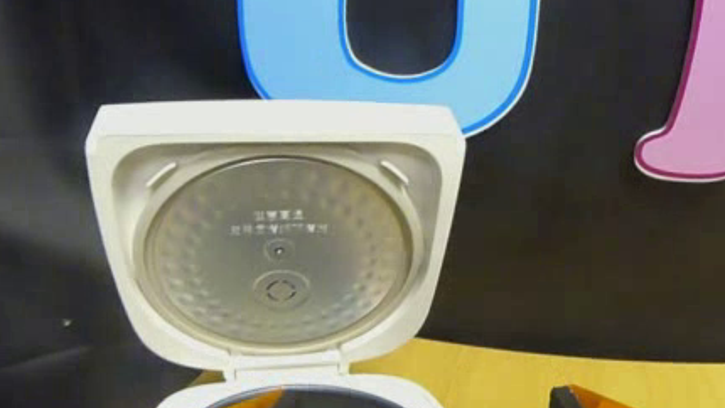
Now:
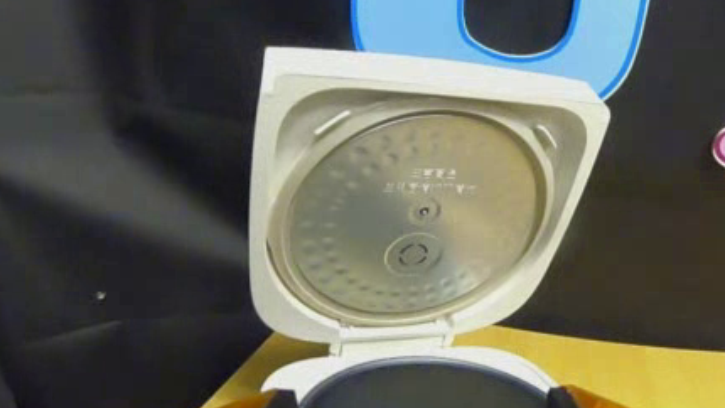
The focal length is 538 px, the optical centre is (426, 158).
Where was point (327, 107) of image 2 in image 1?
[155, 160]
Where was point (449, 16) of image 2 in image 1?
[333, 41]
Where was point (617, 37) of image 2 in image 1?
[509, 48]
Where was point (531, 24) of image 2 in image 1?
[418, 41]
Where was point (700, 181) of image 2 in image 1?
[627, 193]
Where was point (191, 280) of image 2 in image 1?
hidden
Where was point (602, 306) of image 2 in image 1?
[544, 324]
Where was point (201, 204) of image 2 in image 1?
hidden
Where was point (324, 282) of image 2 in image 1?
[202, 317]
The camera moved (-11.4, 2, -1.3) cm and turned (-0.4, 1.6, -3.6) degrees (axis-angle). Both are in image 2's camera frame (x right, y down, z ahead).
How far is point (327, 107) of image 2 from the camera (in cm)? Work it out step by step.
In image 1: (155, 160)
Lens distortion: too large to triangulate
Depth by eye ≈ 30.2 cm
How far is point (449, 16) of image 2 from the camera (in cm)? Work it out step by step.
In image 1: (333, 41)
Lens distortion: too large to triangulate
Depth by eye ≈ 49.2 cm
